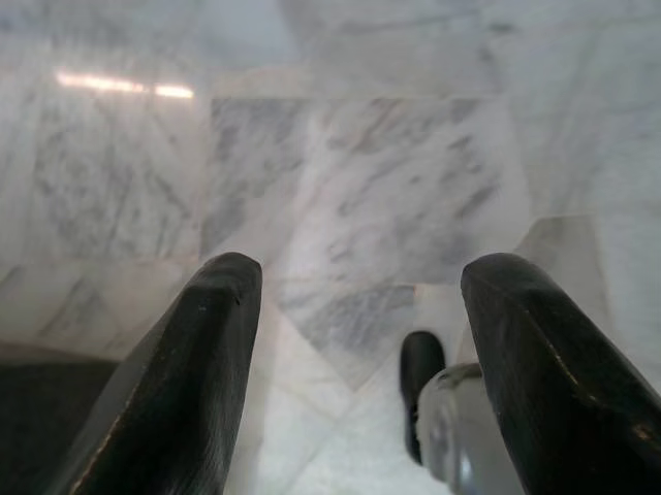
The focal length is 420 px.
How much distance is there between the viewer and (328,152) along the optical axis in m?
0.694

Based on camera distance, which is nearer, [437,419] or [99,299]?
[437,419]

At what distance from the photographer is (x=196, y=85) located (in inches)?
28.89

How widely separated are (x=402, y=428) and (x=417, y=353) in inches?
4.71

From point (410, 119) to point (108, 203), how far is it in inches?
20.95

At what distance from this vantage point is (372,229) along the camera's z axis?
67.3 centimetres

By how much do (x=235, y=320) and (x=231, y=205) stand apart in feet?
2.128

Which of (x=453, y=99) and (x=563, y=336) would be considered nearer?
(x=563, y=336)

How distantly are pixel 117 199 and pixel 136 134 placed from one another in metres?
0.119

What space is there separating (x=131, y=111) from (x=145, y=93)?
0.134 feet

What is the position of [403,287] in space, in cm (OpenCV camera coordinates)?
(10.7, 6.3, 65.8)

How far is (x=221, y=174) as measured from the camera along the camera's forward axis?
707mm

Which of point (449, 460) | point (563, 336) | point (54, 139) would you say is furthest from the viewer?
point (54, 139)

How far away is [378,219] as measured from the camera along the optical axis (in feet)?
2.212

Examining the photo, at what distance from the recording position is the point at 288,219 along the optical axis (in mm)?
689

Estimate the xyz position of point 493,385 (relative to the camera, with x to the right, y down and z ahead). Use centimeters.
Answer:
(3.3, 2.9, 8.8)

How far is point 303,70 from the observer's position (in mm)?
717

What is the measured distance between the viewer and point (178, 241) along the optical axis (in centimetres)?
70.2

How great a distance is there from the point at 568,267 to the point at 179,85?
0.713m

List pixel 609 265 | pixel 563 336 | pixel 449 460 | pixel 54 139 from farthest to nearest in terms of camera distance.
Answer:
pixel 54 139 → pixel 609 265 → pixel 449 460 → pixel 563 336

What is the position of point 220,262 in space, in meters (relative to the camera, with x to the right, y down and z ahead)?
(-0.025, 0.003, 0.092)

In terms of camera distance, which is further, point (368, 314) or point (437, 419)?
point (368, 314)

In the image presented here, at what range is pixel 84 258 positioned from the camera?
0.721 m
